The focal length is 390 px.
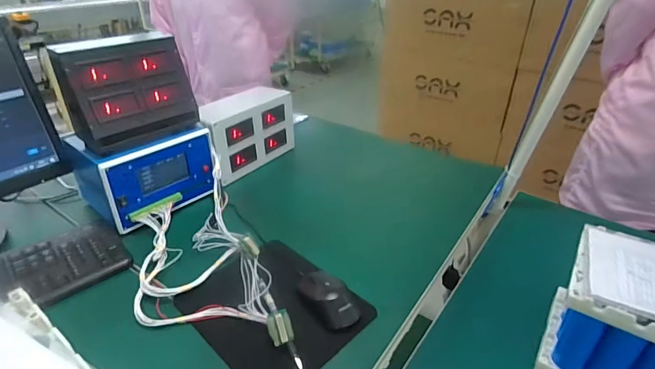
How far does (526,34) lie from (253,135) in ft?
4.223

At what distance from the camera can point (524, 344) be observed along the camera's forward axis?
60.7 cm

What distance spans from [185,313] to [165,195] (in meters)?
0.260

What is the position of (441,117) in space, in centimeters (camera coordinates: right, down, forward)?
(57.2, -33.4, 197.1)

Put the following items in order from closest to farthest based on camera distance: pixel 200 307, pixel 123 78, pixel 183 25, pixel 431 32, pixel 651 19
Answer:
pixel 200 307 → pixel 123 78 → pixel 651 19 → pixel 183 25 → pixel 431 32

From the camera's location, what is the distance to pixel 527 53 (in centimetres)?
159.1

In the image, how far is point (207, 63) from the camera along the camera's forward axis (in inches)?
52.21

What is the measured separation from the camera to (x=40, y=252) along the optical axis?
62.8 centimetres

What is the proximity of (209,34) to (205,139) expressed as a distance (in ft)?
2.214

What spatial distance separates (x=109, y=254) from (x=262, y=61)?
95.3 cm

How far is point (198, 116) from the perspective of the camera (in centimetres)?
75.7

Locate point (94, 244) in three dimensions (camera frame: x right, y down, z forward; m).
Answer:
(-0.382, 0.099, 0.643)

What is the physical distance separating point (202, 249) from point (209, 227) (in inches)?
2.37

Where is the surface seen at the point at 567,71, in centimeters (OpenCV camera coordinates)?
(43.6, -20.6, 71.5)

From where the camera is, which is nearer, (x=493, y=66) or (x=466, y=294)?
(x=466, y=294)

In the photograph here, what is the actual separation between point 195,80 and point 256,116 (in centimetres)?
63.9

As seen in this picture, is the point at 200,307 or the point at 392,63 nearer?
the point at 200,307

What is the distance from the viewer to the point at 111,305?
546 millimetres

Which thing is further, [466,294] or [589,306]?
[466,294]

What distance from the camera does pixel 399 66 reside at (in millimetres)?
2007

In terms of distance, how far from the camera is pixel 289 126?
0.961m

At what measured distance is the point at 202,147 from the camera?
2.489ft

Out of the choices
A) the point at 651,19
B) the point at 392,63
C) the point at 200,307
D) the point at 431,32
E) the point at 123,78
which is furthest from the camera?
the point at 392,63
